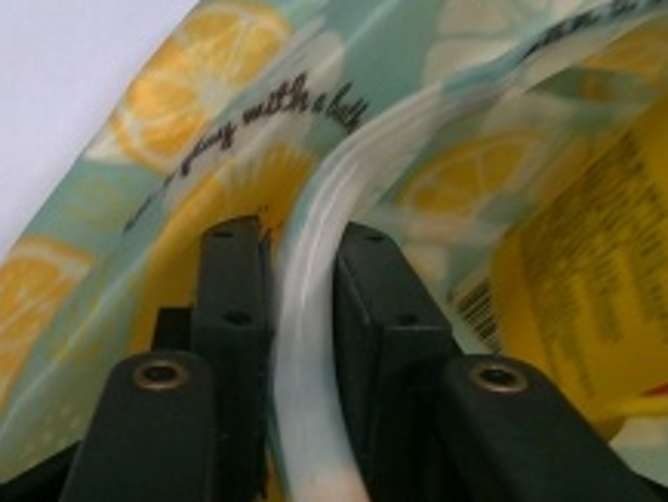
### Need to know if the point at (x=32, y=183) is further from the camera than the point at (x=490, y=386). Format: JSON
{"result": true}

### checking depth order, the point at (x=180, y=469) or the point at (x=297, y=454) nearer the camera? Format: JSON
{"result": "point at (x=180, y=469)"}

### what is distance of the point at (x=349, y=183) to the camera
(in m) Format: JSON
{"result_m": 0.110}

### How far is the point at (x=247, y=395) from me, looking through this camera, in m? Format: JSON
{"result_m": 0.080}

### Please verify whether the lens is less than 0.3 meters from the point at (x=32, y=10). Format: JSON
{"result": true}

